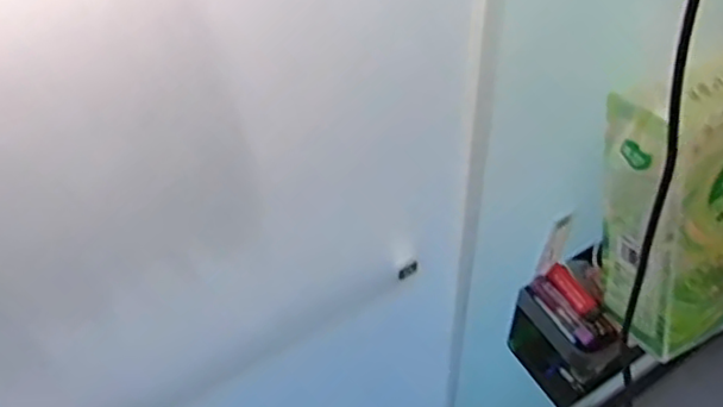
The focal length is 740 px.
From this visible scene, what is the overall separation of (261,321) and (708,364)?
41.87 inches

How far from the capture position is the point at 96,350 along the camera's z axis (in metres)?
1.345

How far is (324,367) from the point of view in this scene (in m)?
1.468

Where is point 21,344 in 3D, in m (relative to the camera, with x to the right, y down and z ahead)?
(-0.548, 0.228, 1.218)

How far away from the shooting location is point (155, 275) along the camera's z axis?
53.36 inches

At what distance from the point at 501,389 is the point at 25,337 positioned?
889mm

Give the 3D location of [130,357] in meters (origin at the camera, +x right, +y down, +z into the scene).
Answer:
(-0.421, 0.281, 1.364)

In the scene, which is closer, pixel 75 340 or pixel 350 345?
pixel 75 340

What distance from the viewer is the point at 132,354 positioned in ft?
4.474

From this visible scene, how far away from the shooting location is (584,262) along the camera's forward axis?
80.4cm

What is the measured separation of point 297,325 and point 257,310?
84mm

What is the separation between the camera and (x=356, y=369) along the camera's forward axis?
57.77 inches

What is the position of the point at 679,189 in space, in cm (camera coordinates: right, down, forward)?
(25.0, -1.1, 57.5)

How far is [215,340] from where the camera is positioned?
1415 millimetres

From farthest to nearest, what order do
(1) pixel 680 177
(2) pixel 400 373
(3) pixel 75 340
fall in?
(2) pixel 400 373, (3) pixel 75 340, (1) pixel 680 177

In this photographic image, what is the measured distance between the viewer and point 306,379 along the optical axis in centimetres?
146.7

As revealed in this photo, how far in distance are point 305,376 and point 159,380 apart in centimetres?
27.4

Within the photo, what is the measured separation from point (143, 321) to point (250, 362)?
220mm

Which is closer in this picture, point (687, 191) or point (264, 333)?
point (687, 191)

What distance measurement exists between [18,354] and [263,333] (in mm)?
425

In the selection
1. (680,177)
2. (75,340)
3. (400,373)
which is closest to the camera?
(680,177)

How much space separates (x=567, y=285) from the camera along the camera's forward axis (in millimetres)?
776

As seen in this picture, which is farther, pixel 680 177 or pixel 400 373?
pixel 400 373
